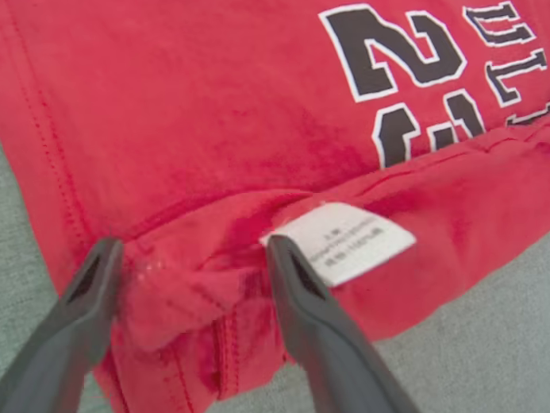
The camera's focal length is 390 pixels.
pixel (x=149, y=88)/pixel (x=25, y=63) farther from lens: pixel (x=149, y=88)
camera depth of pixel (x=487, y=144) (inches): 8.0
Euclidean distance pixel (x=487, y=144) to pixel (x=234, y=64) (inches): 4.9
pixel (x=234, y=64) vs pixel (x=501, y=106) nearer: pixel (x=234, y=64)
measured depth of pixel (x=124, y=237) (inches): 4.7
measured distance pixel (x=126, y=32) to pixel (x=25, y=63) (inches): 1.5
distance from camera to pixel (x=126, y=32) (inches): 5.3
